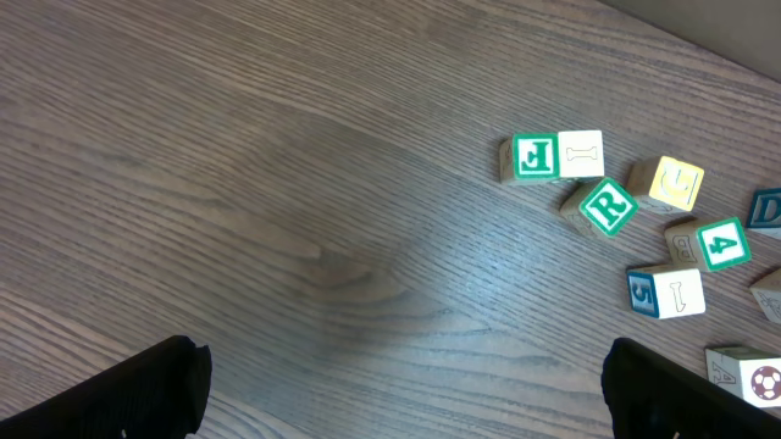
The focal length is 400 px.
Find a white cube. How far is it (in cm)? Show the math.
Pixel: (665, 285)
Opposite edges: (662, 266), (669, 317)
Span in pixels = √((669 - 662)² + (317 - 266)²) = 51 px
True span ≈ 3.3 cm
Depth = focal length · true span / span in pixels = 400 · 3.3 / 51 = 25.9 cm
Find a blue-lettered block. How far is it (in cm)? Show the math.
Pixel: (763, 223)
Opposite edges: (763, 190), (763, 233)
Span in pixels = 233 - 190 = 43 px
True span ≈ 3.2 cm
Depth = focal length · true span / span in pixels = 400 · 3.2 / 43 = 29.8 cm
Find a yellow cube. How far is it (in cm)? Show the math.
Pixel: (665, 181)
Opposite edges: (655, 211), (672, 159)
Span in pixels = √((672 - 655)² + (211 - 159)²) = 55 px
True span ≈ 3.6 cm
Depth = focal length · true span / span in pixels = 400 · 3.6 / 55 = 26.2 cm
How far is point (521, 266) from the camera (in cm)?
28.5
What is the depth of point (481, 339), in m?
0.282
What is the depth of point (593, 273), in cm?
28.5
